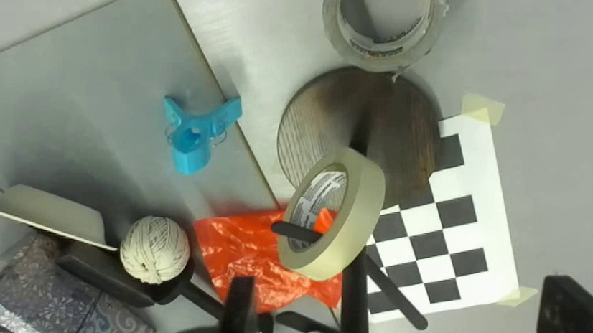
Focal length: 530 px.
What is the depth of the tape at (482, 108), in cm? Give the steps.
Real size ≈ 4.4 cm
Edges: (462, 101), (502, 116)
Size in the image = √((502 - 462)² + (116 - 101)²) = 43 px
Distance = focal length × real size / size in the image = 530 × 4.4 / 43 = 54.2 cm
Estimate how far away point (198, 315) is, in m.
0.768
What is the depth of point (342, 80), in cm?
51.8
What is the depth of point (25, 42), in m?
0.542
